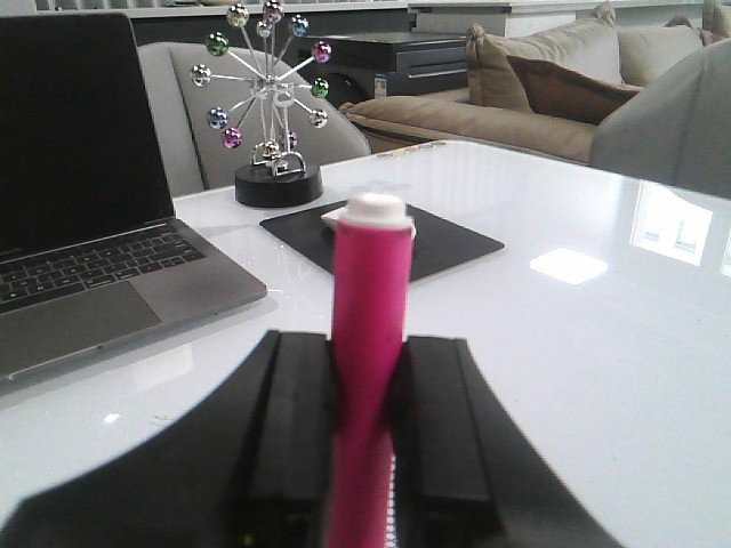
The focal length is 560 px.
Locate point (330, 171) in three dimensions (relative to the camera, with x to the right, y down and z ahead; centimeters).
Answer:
(-5.0, -10.6, 77.5)

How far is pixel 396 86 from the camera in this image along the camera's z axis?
1847 mm

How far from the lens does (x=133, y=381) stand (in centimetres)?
35.2

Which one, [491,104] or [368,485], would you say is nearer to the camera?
[368,485]

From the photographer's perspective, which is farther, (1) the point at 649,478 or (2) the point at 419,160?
(2) the point at 419,160

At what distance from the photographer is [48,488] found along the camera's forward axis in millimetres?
250

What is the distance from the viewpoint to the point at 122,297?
431mm

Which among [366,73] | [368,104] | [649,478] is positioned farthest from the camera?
[366,73]

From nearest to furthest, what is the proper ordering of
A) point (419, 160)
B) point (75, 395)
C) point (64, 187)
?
point (75, 395)
point (64, 187)
point (419, 160)

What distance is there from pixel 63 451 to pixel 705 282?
475 mm

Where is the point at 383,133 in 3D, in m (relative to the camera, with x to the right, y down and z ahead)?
(0.048, -0.331, 1.601)

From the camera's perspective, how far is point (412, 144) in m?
1.52

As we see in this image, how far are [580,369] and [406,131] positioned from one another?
4.066ft

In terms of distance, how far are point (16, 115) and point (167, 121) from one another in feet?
1.11

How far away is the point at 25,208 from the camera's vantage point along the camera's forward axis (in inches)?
20.01

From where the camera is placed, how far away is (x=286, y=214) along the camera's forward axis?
24.55 inches

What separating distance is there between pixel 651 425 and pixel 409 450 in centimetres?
28.4

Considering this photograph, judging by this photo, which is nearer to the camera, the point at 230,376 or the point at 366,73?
the point at 230,376

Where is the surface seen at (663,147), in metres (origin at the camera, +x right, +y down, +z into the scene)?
(0.492, -0.167, 0.937)

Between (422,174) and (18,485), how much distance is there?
583 millimetres

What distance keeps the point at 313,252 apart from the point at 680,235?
14.09 inches

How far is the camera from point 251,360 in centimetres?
10.1

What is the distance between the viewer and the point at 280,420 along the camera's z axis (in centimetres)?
8.5
